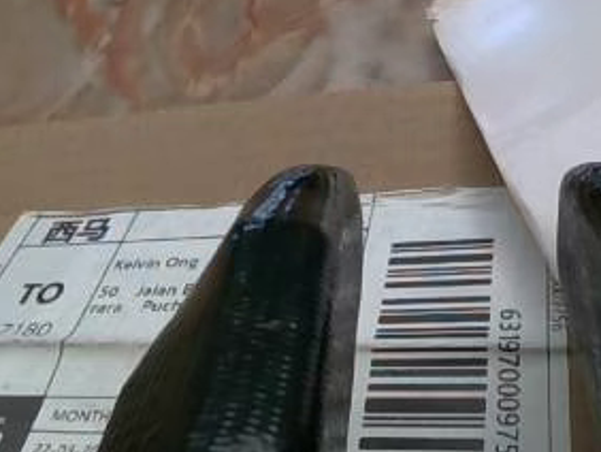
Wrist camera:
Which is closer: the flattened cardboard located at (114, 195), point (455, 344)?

Point (455, 344).

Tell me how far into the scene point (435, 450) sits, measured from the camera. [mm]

Around 112 mm.

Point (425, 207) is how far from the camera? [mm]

Around 143 mm.

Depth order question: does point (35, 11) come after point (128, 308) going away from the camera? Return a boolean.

True

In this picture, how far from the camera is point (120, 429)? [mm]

Around 70 mm.

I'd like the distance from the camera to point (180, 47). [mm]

Around 210 mm.

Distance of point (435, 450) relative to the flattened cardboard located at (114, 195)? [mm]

Around 87 mm.

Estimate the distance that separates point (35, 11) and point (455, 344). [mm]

Around 175 mm.

